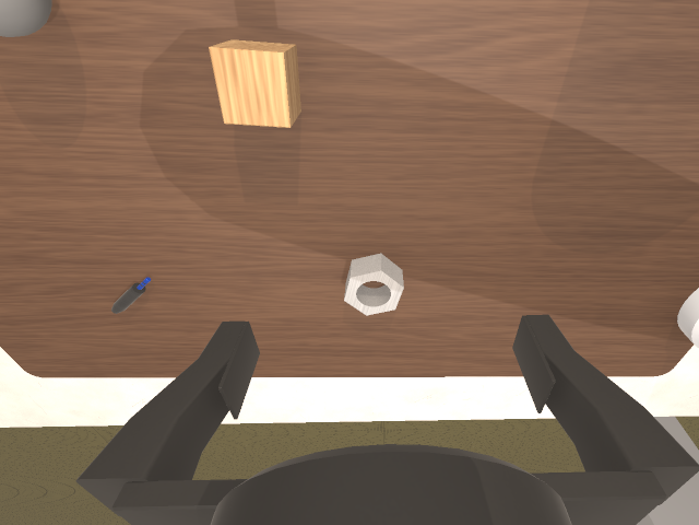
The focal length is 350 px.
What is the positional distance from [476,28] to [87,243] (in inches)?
11.00

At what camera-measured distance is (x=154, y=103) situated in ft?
0.66

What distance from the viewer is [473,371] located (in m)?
0.33

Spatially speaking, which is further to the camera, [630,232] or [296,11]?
[630,232]

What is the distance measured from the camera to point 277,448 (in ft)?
8.18

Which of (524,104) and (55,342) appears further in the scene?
(55,342)

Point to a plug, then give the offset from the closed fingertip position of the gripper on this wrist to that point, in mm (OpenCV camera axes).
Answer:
(130, 296), offset (-175, -2, 148)

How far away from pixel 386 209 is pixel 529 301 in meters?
0.14

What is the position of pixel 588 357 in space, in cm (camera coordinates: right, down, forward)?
(22.8, 8.9, 30.7)

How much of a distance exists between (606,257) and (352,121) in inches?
8.14

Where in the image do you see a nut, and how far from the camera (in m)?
(375,295), 0.264 m

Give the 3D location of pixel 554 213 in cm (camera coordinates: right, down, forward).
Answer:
(13.9, -3.3, 22.0)

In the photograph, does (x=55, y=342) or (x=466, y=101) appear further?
(x=55, y=342)

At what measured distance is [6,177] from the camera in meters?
0.24

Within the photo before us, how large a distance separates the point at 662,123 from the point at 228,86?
23.3cm

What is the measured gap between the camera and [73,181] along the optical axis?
23.4 cm

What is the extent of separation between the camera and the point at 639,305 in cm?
26.4

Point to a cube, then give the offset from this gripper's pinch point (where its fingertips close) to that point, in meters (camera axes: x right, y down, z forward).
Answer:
(257, 82), offset (-0.054, -0.107, 0.028)

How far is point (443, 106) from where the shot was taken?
0.19 m

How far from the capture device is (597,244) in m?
0.23
